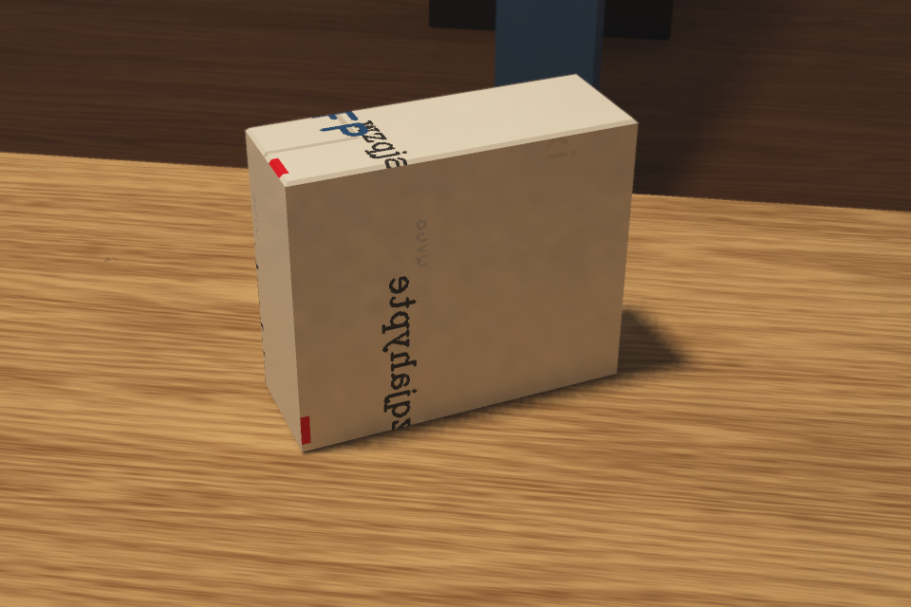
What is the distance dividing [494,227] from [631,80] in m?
1.85

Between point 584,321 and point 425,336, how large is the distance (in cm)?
4.2

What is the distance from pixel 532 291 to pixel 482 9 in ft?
6.56

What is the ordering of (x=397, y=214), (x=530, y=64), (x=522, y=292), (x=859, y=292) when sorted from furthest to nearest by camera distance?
(x=530, y=64)
(x=859, y=292)
(x=522, y=292)
(x=397, y=214)

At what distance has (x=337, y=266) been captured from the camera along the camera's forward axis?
29.8 centimetres

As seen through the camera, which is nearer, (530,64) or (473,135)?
(473,135)

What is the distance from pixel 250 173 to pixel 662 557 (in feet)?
0.41

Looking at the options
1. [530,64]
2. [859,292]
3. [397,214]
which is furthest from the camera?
[530,64]

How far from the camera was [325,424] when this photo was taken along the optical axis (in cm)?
31.8

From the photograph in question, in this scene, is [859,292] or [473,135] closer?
[473,135]

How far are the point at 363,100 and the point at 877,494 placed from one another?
178.0 cm

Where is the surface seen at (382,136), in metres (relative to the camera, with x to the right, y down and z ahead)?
(-0.016, -0.037, 0.303)

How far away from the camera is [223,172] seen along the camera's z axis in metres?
0.44

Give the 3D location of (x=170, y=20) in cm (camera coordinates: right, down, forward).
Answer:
(-47.9, -47.6, 231.5)

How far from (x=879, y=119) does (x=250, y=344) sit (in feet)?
5.88

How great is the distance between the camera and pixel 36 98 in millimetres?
2037

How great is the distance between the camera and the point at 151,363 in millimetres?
351

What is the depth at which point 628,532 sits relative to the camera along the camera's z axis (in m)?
0.30

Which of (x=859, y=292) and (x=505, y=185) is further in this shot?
(x=859, y=292)

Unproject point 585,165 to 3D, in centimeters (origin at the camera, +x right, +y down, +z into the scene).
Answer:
(2.9, -3.1, 31.1)

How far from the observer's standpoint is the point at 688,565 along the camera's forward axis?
0.950 feet

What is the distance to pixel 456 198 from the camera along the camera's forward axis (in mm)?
302

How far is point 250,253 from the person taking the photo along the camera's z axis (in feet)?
1.31
